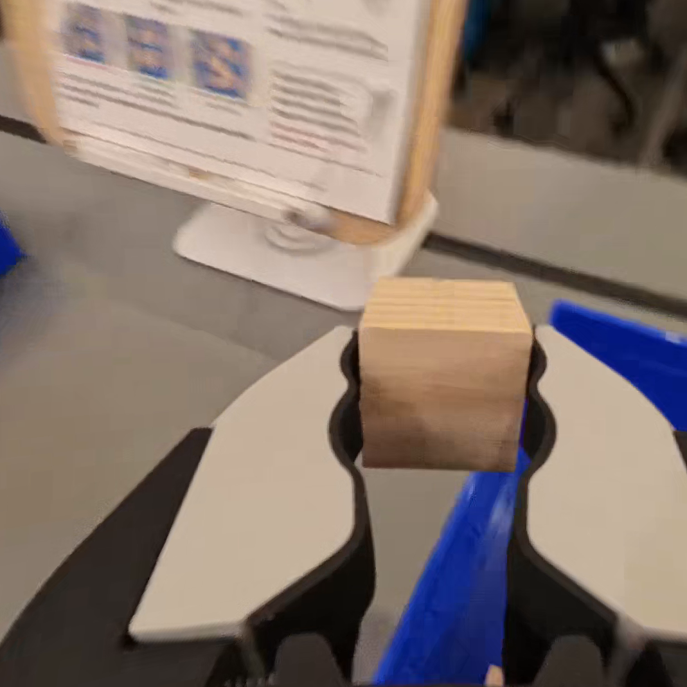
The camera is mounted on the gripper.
Input: Find the depth of the plain wooden cube seen at (445, 395). In inches, please.
Output: ~4.6 inches.
Input: Distance, the plain wooden cube seen at (445, 395) to the spot at (341, 281) (inches)?
Output: ~14.5 inches.
Input: Of the spot at (416, 618) and the spot at (486, 500), which has the smaller depth?
Output: The spot at (416, 618).
Input: What's nearer the camera in this picture, the spot at (407, 556) or the spot at (657, 300)?
Output: The spot at (407, 556).
Input: From the camera, how far is the spot at (582, 83) (inches)?
Output: ~69.5 inches.
Input: The spot at (657, 300) is how far from the spot at (486, 500) (inches)?
Output: ~10.0 inches.
